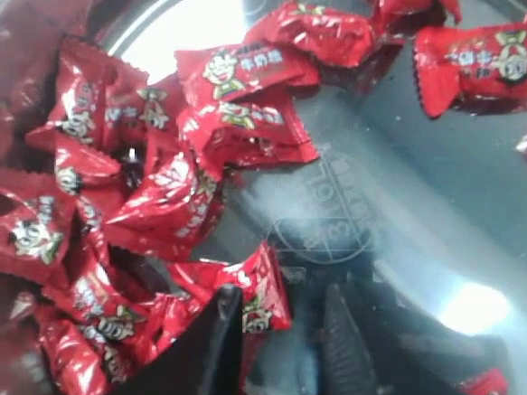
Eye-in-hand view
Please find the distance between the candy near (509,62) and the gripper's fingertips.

Close to 3.8 inches.

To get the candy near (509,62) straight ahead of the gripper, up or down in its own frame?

The gripper should go up.

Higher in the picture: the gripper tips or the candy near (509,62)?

In the picture, the candy near (509,62) appears higher than the gripper tips.

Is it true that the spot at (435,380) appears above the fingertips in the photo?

No.

